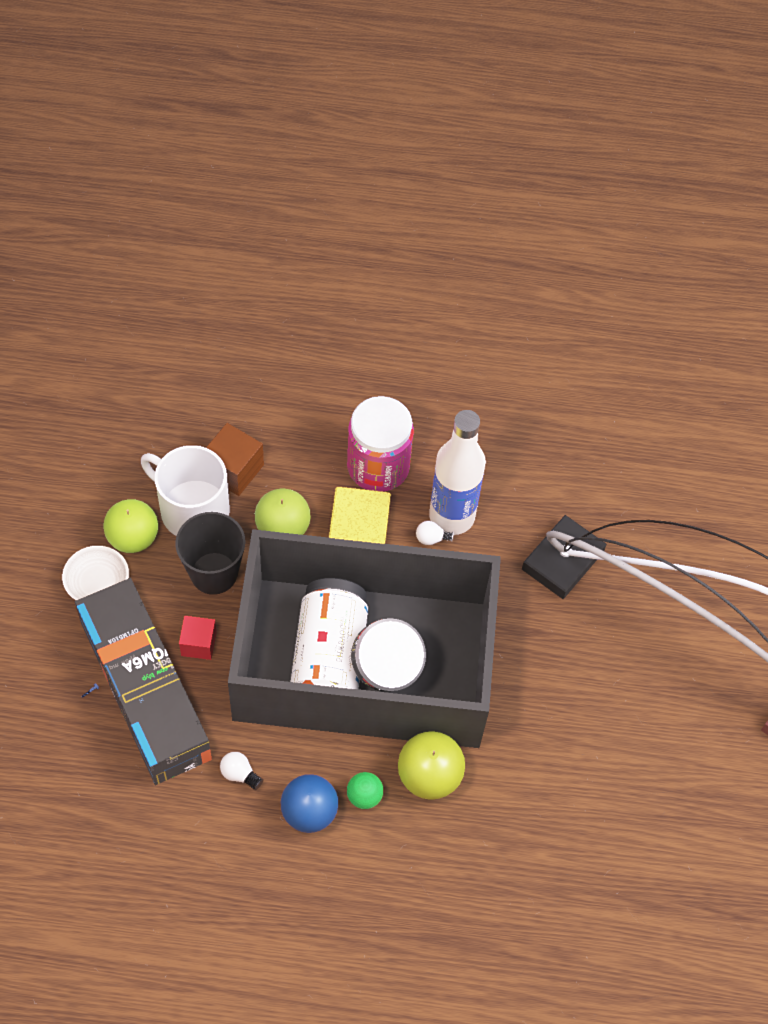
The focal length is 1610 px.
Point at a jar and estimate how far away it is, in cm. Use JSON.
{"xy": [329, 633], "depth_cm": 191.0}
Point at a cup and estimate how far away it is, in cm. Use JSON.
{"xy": [211, 551], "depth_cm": 204.2}
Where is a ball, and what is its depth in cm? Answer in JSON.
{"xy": [364, 790], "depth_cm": 186.4}
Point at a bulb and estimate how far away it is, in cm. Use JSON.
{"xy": [432, 533], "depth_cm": 204.4}
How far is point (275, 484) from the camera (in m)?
2.102
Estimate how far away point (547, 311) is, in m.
2.252
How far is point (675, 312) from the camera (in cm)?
226.0
